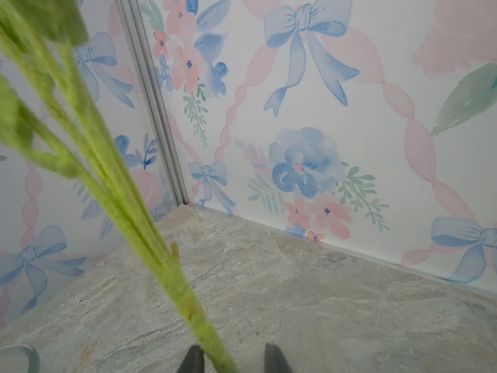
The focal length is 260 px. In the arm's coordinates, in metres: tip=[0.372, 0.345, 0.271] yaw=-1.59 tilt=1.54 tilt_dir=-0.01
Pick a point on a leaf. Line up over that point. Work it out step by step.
Leaf: pixel (480, 87)
Going straight down, the gripper lands at: (232, 366)
Offset right in the image: about 0.312 m
Offset up in the image: about 0.281 m
Image right, in the arm's axes = (cos(yaw), sin(yaw)) = (cos(-1.59), sin(-1.59)) = (-0.019, -1.000)
Image up, in the arm's axes = (-sin(yaw), cos(yaw)) = (1.000, -0.019)
Move = offset right * image right + offset up * image up = 0.312 * (-0.019, -1.000) + 0.281 * (1.000, -0.019) = (0.275, -0.317) m
New position = tip + move = (0.372, 0.345) + (0.275, -0.317) = (0.647, 0.028) m
Distance to move = sqrt(0.275^2 + (-0.317)^2) = 0.420 m
Lined up already (within 0.02 m)? 0.420 >= 0.02, so no
